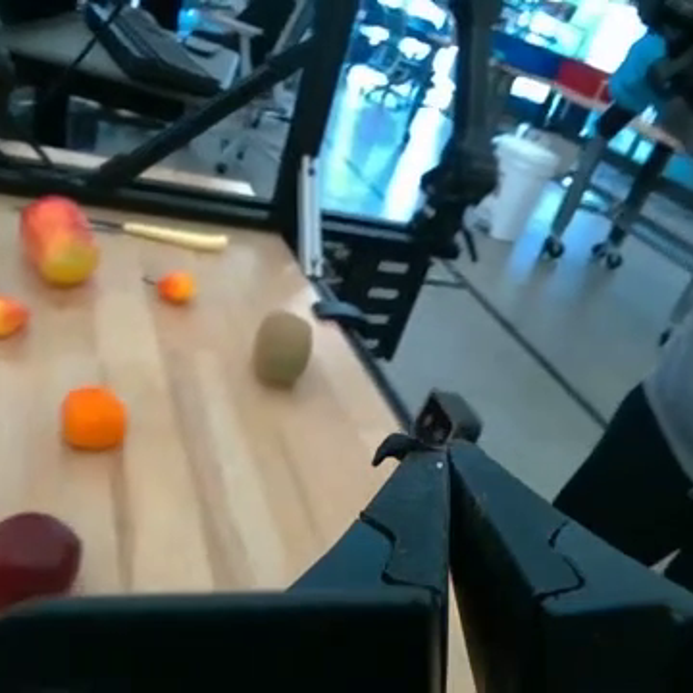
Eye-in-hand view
The apple at 58,237: how wide? In cm, please. I'd say 5.8 centimeters.
camera to the fruit at 20,566 distance pls
In cm, please. I'd say 27.6 centimeters.
Give me the range from the camera to the apple at 58,237. In cm, please. 52.9 centimeters.
The apple at 58,237 from the fruit at 20,566, distance? In cm, please. They're about 33.8 centimeters apart.
